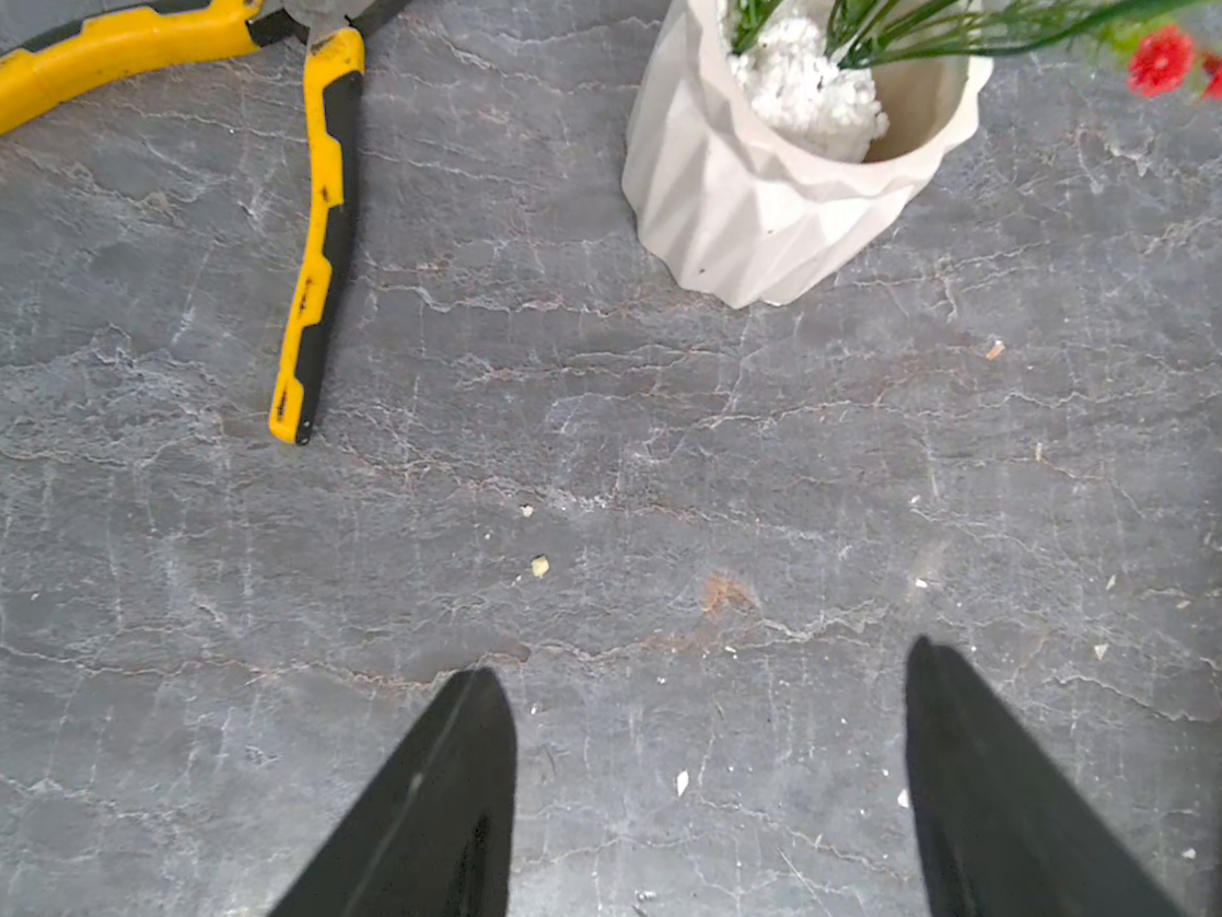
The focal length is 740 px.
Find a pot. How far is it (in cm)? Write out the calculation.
Location: (751, 212)
Opposite edges: (648, 65), (901, 210)
Apparent size = √((901 − 648)² + (210 − 65)²) = 292 px
Actual size ≈ 8.5 cm
Depth = focal length × actual size / apparent size = 740 × 8.5 / 292 = 21.5 cm
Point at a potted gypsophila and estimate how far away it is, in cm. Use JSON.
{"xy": [838, 30], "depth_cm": 20.1}
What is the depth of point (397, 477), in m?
0.245
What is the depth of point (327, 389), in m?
0.245
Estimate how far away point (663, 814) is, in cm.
24.4
